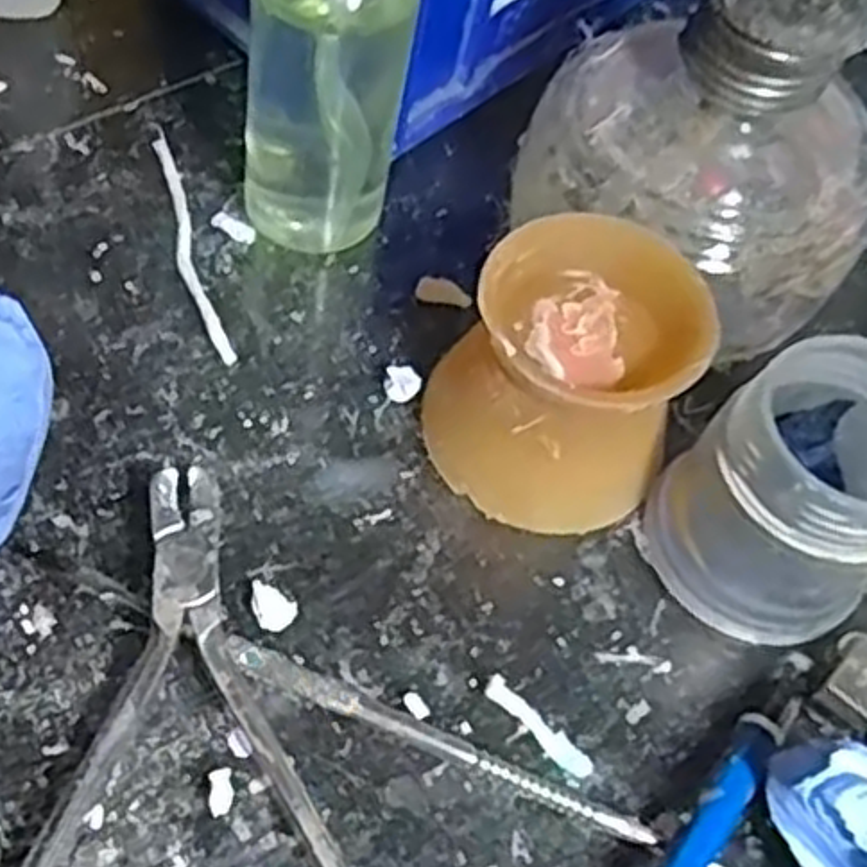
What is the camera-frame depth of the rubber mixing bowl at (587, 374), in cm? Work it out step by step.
Edge pixels: (641, 227), (493, 521)
Actual size parallel to the image plane ≈ 6.7 cm
Apparent size = sqrt((641 - 493)^2 + (521 - 227)^2) = 329 px
Focal length ≈ 1120 px
Distance = focal length * actual size / apparent size = 1120 * 6.7 / 329 = 22.8 cm
